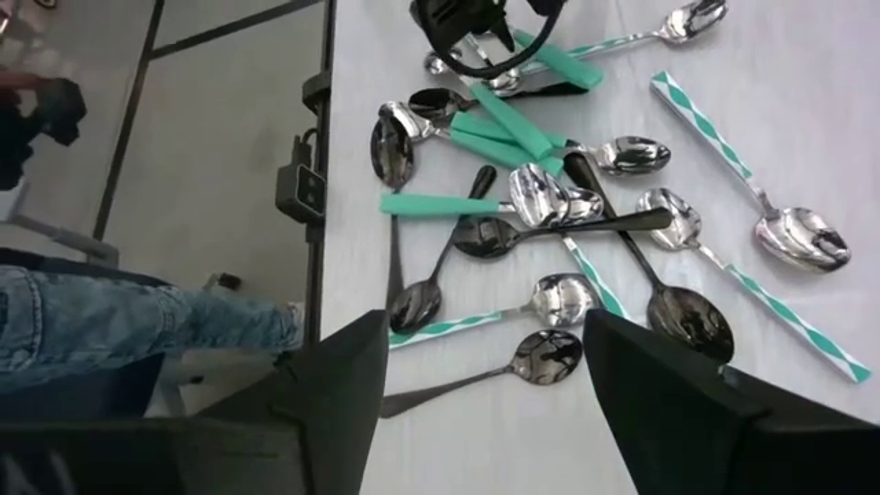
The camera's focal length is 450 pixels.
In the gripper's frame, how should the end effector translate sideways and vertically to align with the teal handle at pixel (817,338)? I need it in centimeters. 23.5 centimeters right, 10.0 centimeters down.
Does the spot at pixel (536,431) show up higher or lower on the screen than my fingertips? Lower.
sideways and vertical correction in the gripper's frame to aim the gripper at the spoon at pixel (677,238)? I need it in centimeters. 16.5 centimeters right, 5.2 centimeters down.
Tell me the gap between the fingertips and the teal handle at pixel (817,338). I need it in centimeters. Approx. 29.8 centimeters.
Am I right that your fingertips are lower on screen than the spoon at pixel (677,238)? Yes.
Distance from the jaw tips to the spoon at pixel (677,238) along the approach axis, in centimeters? Approx. 21.7 centimeters.
